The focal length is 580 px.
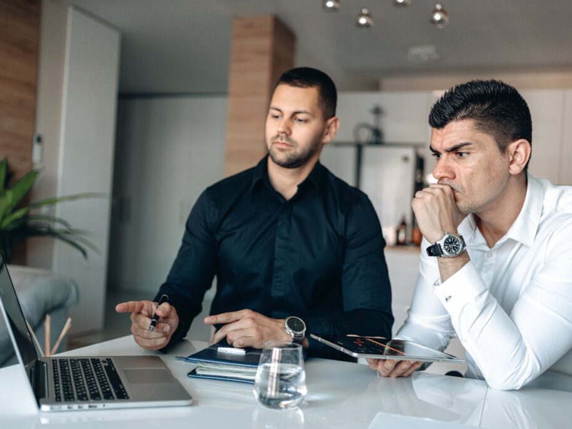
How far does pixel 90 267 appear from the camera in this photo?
4.94 metres

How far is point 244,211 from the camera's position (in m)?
1.86

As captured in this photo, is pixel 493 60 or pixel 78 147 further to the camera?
pixel 493 60

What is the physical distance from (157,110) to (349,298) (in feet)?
21.0

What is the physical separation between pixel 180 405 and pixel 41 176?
3.91 meters

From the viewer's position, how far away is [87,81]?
4.76 m

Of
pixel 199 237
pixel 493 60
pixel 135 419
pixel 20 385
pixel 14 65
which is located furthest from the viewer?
pixel 493 60

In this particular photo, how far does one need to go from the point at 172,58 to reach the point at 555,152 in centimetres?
380

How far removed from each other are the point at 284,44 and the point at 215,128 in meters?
2.69

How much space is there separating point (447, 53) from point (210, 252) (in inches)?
168

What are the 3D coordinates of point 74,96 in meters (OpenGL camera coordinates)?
(-1.68, 0.94, -4.63)

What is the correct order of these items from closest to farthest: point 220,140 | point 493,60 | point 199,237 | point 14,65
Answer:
point 199,237 < point 14,65 < point 493,60 < point 220,140

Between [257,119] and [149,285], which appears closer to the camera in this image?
[257,119]

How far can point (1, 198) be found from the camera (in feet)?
11.9

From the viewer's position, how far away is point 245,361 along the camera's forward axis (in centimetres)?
115

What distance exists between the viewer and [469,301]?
1.24 m

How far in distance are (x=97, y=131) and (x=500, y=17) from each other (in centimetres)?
335

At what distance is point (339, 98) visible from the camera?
5790 millimetres

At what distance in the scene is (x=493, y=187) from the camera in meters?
1.45

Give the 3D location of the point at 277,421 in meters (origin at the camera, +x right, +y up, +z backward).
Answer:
(-0.01, -0.33, -0.92)

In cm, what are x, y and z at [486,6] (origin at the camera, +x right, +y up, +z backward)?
(144, 149, -420)

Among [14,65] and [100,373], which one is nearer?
[100,373]

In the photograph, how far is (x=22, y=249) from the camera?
4344 mm
